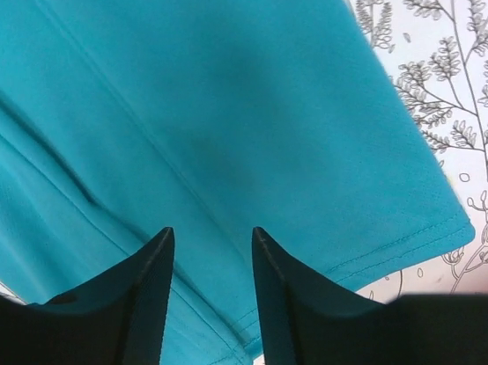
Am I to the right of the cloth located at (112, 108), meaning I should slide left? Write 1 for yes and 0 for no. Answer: 1
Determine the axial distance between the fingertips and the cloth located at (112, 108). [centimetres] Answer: 5.6 centimetres
